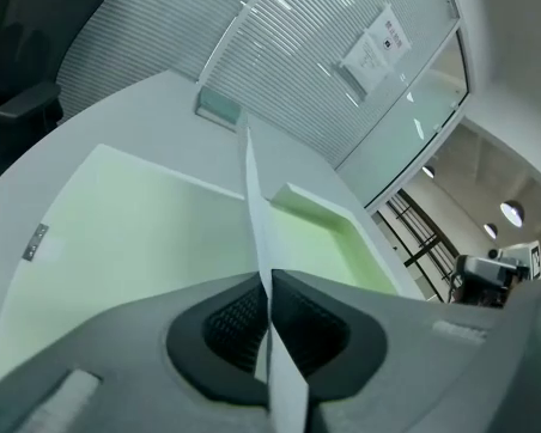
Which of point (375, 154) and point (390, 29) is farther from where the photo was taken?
point (375, 154)

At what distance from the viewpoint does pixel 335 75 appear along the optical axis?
0.748 metres

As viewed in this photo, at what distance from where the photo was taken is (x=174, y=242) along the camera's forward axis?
0.190 metres

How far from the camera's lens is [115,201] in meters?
0.168

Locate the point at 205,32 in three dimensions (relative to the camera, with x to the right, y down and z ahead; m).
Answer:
(-0.283, -0.743, 0.489)

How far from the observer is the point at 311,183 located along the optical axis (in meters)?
0.608

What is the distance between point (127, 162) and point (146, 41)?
75.4cm

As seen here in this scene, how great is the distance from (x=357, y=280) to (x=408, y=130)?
62.77 inches

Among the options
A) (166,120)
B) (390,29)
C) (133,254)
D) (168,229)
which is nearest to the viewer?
(133,254)

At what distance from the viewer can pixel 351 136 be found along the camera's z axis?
1.090 meters

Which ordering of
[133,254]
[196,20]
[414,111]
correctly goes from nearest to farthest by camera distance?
[133,254]
[196,20]
[414,111]

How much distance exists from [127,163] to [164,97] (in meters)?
0.317

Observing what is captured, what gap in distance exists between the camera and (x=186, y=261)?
186 mm

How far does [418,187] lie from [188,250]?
6174 mm

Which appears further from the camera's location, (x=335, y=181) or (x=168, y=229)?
(x=335, y=181)

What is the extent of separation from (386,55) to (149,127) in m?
1.230

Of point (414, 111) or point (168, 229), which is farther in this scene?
point (414, 111)

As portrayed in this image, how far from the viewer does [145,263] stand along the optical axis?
0.157m

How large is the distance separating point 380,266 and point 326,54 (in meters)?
0.959

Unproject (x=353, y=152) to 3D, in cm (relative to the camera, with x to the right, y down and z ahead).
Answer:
(62.3, -46.1, 121.0)

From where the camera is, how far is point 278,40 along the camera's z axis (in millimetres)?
569

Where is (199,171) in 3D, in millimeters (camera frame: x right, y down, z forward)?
(-123, -74, 292)

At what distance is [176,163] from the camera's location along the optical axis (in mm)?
270
